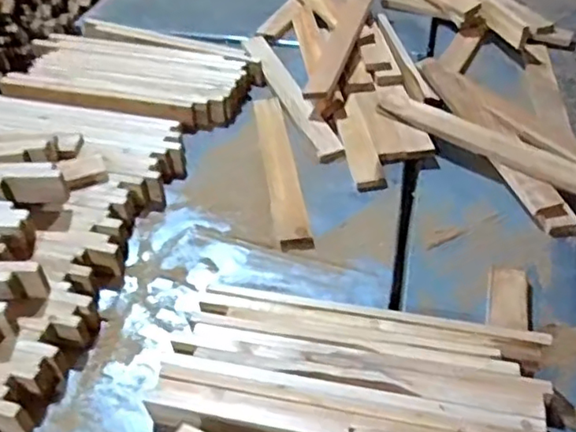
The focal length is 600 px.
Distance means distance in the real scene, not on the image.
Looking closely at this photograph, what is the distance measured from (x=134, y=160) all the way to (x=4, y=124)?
284 mm

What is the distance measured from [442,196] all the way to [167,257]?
1.730 ft

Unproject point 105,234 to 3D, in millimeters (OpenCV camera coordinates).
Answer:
(-311, 31, 1014)

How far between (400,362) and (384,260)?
0.788 feet

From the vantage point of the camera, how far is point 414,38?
1522 mm

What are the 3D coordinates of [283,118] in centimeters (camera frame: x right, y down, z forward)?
(-1.0, -20.9, 127.9)

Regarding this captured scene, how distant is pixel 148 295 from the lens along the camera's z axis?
0.983 m

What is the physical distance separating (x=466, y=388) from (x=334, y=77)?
29.40 inches

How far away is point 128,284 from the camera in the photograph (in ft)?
3.291

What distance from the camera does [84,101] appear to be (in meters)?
1.310

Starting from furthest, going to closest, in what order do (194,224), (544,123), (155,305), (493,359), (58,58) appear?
(58,58) → (544,123) → (194,224) → (155,305) → (493,359)

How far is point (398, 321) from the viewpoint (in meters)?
0.856

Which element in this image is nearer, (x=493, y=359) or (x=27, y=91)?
(x=493, y=359)

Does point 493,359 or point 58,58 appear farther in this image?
point 58,58

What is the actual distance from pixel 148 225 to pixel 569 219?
77.0 cm

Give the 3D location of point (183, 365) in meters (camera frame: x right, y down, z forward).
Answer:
(-0.142, 0.202, 0.807)

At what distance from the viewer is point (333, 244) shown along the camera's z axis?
3.487 ft

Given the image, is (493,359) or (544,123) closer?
(493,359)

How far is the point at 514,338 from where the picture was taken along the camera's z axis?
822 millimetres

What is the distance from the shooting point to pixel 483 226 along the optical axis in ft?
3.550

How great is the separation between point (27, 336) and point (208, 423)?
0.292m

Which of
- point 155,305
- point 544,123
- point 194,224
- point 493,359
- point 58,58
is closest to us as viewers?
point 493,359

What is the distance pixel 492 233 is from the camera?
42.17 inches
